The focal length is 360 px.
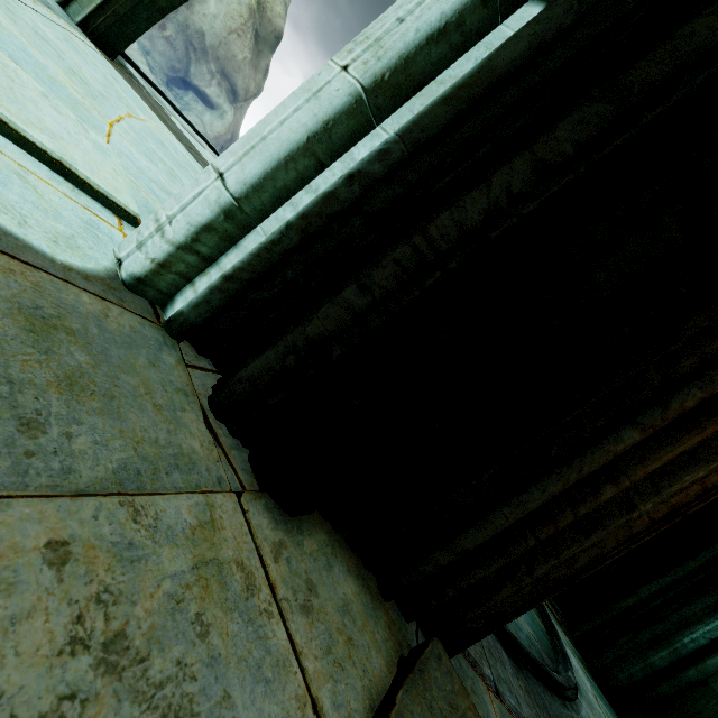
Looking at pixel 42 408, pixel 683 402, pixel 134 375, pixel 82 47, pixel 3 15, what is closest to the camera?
pixel 42 408

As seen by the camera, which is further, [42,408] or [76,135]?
[76,135]

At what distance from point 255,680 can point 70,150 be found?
2.30 metres

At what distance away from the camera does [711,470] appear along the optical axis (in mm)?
1658

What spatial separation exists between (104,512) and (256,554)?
491mm

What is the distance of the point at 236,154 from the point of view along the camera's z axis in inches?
59.8

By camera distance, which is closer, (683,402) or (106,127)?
(683,402)

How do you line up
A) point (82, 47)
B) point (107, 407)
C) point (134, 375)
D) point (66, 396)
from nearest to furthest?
point (66, 396) < point (107, 407) < point (134, 375) < point (82, 47)

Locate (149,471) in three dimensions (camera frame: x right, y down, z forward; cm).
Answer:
(-59, 32, 101)

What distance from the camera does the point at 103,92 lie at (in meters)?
3.33

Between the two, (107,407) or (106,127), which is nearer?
(107,407)

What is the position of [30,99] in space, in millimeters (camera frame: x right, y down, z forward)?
(-1589, -1258, 1738)

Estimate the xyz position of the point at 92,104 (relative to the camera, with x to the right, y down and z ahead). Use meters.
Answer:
(-2.07, -1.97, 2.79)

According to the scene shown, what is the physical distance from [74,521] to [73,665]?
0.25 meters

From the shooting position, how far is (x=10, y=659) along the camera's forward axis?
54cm

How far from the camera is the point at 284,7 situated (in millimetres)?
40281

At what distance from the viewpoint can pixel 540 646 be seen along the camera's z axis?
458 centimetres

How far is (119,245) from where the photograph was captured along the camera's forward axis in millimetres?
1620

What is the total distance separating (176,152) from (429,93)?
14.1 feet

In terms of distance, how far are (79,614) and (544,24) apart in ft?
7.27

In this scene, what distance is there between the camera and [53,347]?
3.29 ft

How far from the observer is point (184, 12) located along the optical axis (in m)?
36.1

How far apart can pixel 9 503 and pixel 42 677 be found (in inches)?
11.6
